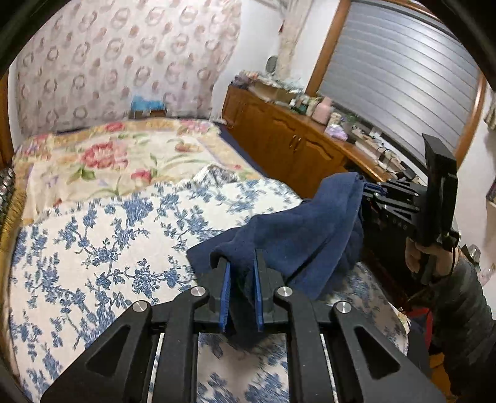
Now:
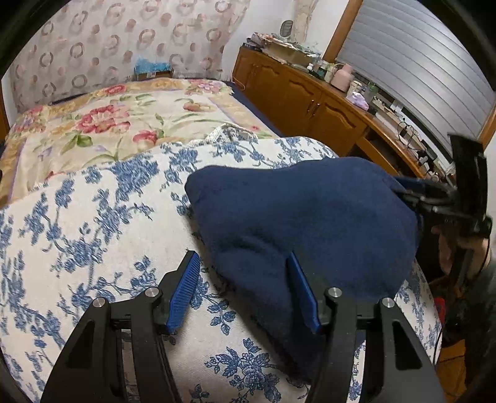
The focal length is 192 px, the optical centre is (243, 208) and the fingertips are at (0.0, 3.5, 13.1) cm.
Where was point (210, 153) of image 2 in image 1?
[186, 197]
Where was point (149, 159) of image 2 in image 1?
[147, 200]
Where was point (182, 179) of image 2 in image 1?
[168, 214]
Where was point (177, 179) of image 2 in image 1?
[164, 214]
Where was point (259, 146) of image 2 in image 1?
[223, 190]
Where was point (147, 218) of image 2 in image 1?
[146, 237]
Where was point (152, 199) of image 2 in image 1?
[149, 226]
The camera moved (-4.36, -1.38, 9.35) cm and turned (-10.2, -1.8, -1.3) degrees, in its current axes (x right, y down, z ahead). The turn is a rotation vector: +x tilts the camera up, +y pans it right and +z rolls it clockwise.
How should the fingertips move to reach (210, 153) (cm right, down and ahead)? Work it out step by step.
In image 1: (186, 197)
Lens distortion: too large to triangulate
Estimated depth ~ 20.0 cm
Right of the camera ~ -3.6 cm
Down from the camera ~ -6.0 cm
Offset = (right, down, depth) - fingertips = (-3.6, -6.0, 20.0) - (0.0, 3.5, 13.1) = (-3.6, -9.5, 6.9) cm
If I closed now, would that point be between the fingertips? no
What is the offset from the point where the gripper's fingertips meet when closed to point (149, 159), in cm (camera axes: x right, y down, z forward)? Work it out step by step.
In image 1: (147, 200)
Lens distortion: too large to triangulate
Estimated depth ~ 17.2 cm
Right of the camera ~ -9.3 cm
Down from the camera ~ -4.9 cm
Offset = (right, down, depth) - fingertips = (-9.3, -4.9, 17.2) - (0.0, 3.5, 13.1) = (-9.3, -8.4, 4.1) cm
If I closed now, would that point be between the fingertips? no
